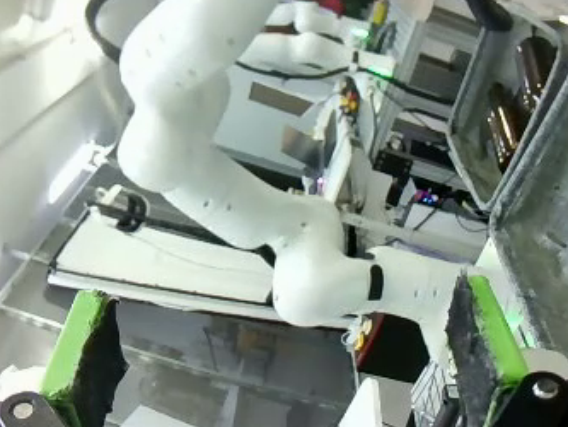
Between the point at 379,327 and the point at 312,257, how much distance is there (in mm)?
1588

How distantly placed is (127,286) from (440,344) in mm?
3023

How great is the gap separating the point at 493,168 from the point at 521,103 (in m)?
0.103

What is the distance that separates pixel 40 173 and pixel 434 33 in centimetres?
265.3

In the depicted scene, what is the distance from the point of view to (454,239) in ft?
8.420

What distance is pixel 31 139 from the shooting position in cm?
356.6

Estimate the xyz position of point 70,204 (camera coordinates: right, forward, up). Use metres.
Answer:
(-1.514, 4.263, 0.049)

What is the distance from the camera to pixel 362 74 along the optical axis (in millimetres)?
2476

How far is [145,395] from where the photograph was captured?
11.247 ft

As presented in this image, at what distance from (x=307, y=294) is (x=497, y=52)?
47.0 centimetres

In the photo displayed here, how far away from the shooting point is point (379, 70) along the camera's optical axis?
229.0cm

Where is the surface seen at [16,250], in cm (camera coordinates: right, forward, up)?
(-167.0, 366.0, -25.4)

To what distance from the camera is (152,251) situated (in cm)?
403.6

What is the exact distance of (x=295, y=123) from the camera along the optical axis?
11.255 feet

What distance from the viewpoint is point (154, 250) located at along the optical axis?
406.0cm

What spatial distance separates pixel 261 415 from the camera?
11.745 feet

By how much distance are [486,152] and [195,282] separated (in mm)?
3234

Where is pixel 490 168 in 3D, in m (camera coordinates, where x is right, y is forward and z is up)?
(0.290, 0.844, 0.060)
